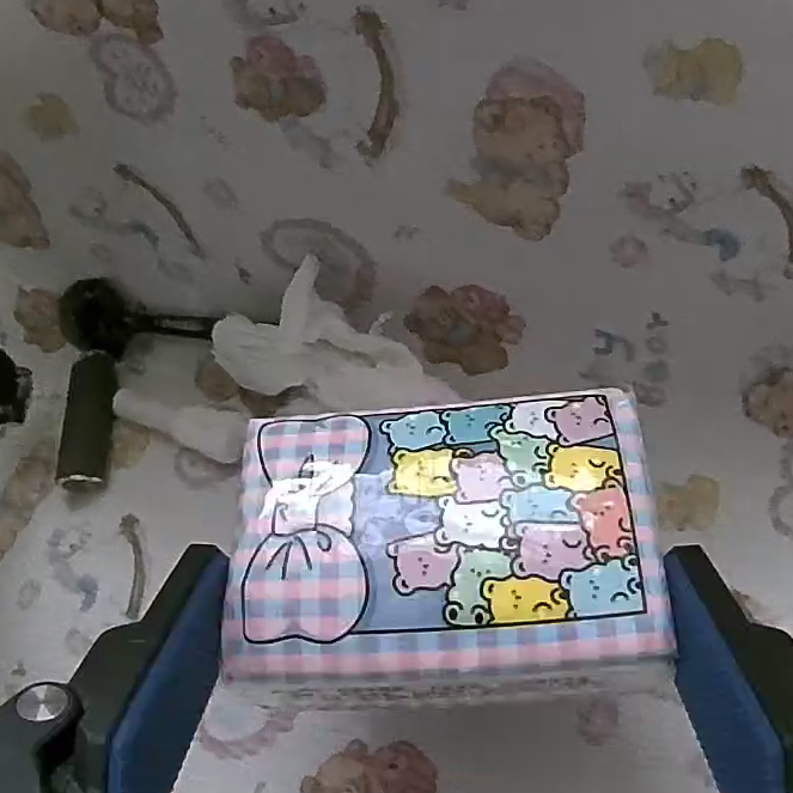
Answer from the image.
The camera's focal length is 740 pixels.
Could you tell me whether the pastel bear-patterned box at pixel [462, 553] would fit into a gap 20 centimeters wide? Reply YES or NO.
YES

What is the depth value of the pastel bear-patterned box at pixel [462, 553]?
4.4 inches

